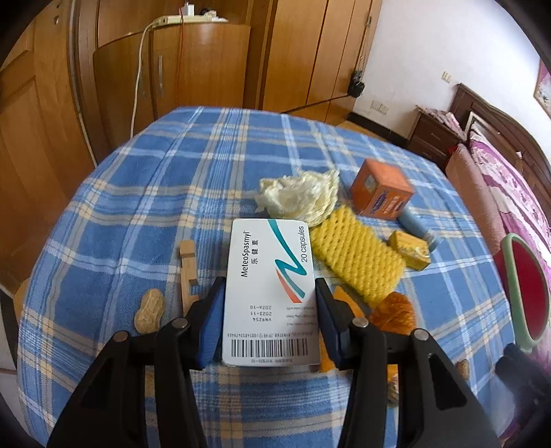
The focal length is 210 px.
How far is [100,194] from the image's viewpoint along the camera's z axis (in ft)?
0.52

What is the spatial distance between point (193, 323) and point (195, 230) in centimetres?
9.7

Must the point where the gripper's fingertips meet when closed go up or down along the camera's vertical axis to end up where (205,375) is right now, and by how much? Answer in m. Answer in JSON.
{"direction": "down", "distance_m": 0.051}

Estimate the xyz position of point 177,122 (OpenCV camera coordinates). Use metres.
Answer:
(-0.149, -0.165, 0.279)

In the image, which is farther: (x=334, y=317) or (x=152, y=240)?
(x=152, y=240)

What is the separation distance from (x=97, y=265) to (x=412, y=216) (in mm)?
300

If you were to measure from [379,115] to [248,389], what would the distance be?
231.8 centimetres

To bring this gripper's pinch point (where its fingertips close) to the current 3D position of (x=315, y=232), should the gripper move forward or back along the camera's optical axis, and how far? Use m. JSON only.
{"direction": "forward", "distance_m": 0.029}

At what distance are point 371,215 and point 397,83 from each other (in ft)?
6.91

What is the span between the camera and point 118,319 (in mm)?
103

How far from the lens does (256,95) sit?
2.293 ft

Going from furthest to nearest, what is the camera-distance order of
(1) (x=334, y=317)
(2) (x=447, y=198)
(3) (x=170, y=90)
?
(3) (x=170, y=90) > (2) (x=447, y=198) > (1) (x=334, y=317)

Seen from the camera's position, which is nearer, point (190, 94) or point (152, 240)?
point (152, 240)

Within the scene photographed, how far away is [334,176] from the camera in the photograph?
0.565 ft

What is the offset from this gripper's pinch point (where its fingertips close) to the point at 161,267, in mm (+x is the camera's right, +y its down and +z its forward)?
(-80, -6, 5)

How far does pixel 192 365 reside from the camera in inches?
2.44

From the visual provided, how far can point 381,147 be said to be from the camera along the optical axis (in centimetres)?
33.3

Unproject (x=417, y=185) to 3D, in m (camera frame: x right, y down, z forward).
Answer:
(0.225, -0.066, 0.270)

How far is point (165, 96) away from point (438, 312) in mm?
807

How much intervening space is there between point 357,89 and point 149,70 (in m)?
1.57

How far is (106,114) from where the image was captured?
0.58 metres

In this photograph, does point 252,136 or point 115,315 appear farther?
point 252,136

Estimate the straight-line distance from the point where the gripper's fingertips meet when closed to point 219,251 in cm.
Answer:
4.9

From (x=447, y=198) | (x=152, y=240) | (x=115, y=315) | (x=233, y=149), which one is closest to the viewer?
(x=115, y=315)

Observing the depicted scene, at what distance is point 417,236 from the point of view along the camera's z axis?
18.8 centimetres

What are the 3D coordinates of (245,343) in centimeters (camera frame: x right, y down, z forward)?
(-1.3, 5.5, 9.1)

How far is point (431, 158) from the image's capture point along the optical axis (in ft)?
4.50
